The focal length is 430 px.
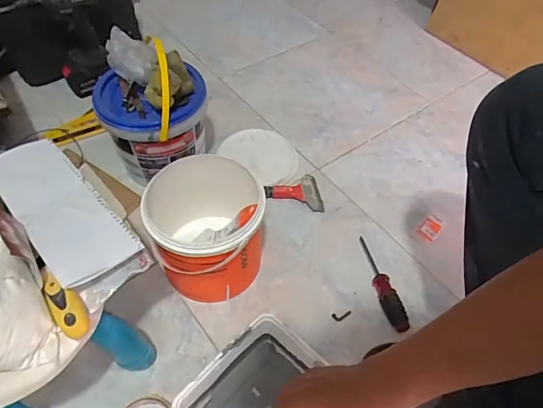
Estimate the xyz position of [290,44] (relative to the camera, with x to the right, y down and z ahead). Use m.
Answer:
(0.055, -0.457, 1.227)

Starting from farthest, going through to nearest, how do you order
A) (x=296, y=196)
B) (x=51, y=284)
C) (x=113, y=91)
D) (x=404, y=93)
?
(x=404, y=93)
(x=296, y=196)
(x=113, y=91)
(x=51, y=284)

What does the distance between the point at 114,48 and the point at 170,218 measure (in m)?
0.307

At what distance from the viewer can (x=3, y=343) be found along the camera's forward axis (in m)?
0.439

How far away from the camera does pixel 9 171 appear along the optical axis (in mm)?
639

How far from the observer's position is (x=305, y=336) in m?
0.713

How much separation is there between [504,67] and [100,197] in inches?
43.31

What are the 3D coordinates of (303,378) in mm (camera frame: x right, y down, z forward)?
(32, 174, 424)

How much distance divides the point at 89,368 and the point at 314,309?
0.369 metres

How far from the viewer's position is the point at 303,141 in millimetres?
986

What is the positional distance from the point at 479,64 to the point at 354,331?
881 millimetres

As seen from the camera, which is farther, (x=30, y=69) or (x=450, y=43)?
(x=450, y=43)

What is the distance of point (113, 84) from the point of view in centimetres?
79.2

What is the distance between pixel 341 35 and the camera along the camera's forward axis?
1.292 m

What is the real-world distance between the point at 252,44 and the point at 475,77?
2.014 feet

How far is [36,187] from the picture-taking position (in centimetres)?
61.7

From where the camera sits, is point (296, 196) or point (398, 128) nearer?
point (296, 196)

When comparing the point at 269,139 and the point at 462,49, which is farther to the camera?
the point at 462,49

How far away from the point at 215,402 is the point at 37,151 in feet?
1.539

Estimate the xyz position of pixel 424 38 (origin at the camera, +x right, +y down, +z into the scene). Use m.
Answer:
(0.455, -0.492, 1.264)

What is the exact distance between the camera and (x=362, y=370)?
1.269ft

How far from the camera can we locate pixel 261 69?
1178mm

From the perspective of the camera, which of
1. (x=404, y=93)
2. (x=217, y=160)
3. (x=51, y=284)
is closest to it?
(x=51, y=284)
